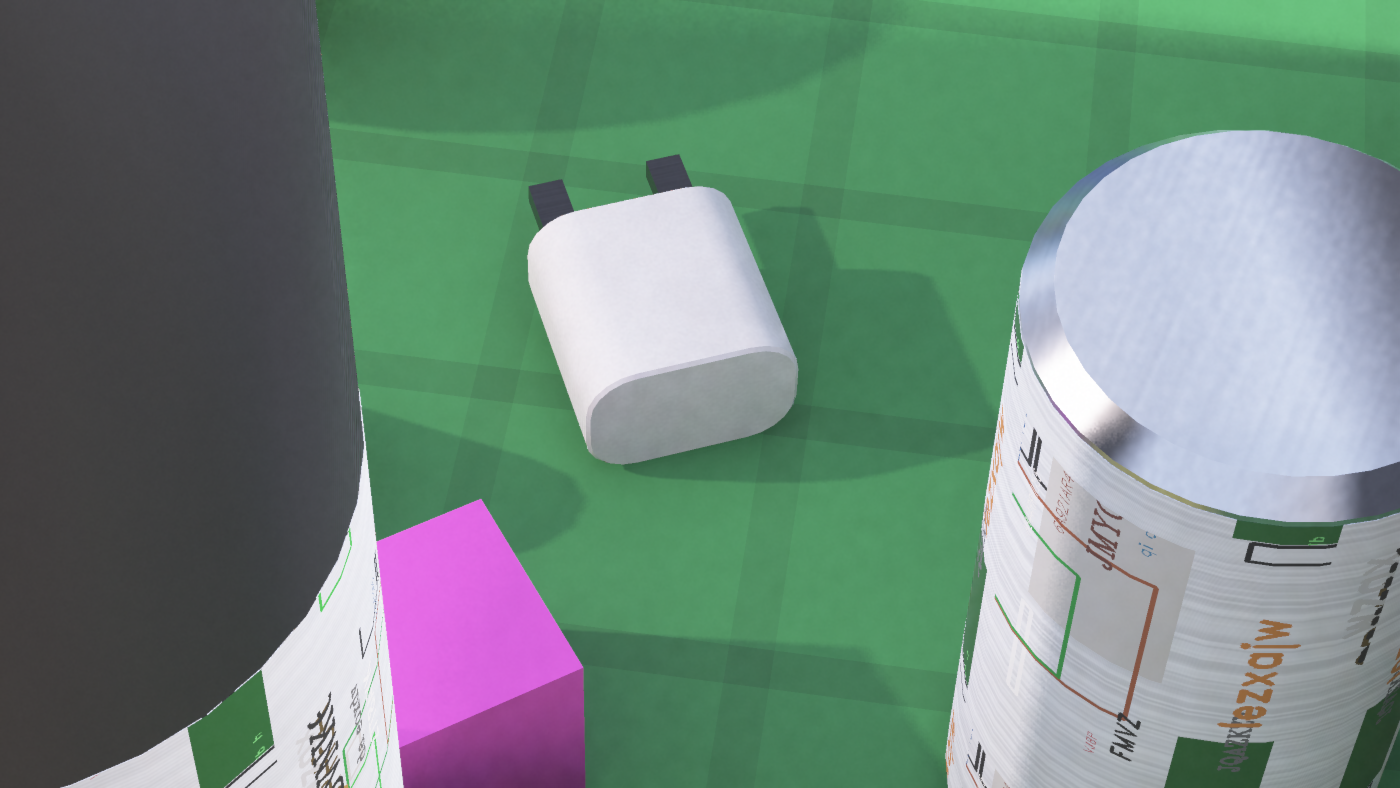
The cube at (477,662) is how far from the plug at (658,318)? 82 mm
So how far away from us is point (1089,746) in this picture? 423 mm
Estimate the camera's range to the plug at (658,318). 510 mm
How far is it from point (455,722) over to point (1319,782)? 125 mm
Which one is more distant from the lens: the cube at (477,662) or point (981,102)? Point (981,102)
Assess if point (580,267) is at a larger distance from the camera than point (1319,782). Yep
Is the camera more than 200 mm away from point (455,722)? Yep
Point (1210,116) and point (946,694): which one is nearer to the camera? Point (946,694)
